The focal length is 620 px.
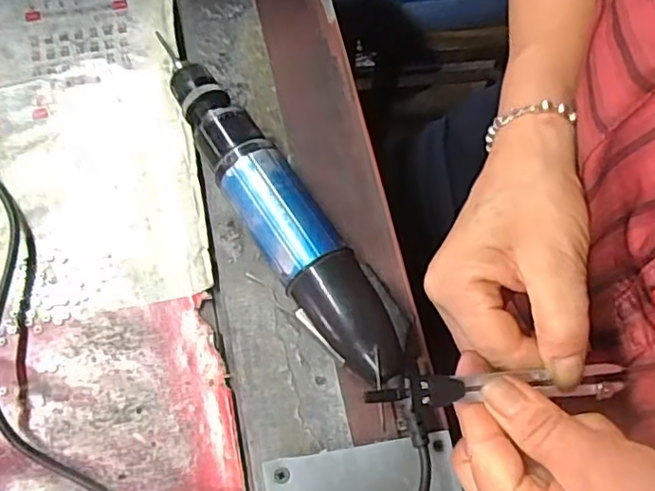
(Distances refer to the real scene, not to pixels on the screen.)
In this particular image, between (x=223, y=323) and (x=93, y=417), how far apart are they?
0.080 metres

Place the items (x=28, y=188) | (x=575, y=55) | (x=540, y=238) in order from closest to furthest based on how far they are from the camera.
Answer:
(x=540, y=238) → (x=575, y=55) → (x=28, y=188)

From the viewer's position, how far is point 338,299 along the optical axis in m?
0.300

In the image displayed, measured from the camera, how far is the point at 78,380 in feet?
1.067

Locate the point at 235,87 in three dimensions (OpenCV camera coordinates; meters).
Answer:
(-0.056, -0.096, 0.392)

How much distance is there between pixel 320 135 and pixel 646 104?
19.4cm

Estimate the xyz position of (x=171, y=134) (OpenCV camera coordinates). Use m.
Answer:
(-0.092, -0.065, 0.377)

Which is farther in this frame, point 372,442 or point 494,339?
point 372,442

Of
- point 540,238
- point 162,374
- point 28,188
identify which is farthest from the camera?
point 28,188

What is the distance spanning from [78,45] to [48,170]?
0.087 m

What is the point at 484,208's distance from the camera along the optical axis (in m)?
0.268

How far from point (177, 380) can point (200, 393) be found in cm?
1.4

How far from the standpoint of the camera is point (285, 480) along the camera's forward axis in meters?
0.300

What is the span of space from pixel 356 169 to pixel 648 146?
0.174 metres

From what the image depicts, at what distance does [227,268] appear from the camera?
0.350 metres

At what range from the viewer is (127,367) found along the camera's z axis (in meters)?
0.328

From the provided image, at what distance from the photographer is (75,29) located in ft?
1.335

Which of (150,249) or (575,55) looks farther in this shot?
(150,249)

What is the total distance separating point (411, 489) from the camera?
11.67 inches

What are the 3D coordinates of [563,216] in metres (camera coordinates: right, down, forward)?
(0.099, -0.012, 0.254)

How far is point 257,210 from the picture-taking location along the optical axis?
0.321 meters

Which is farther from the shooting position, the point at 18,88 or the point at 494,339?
the point at 18,88

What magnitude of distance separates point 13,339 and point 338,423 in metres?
0.177
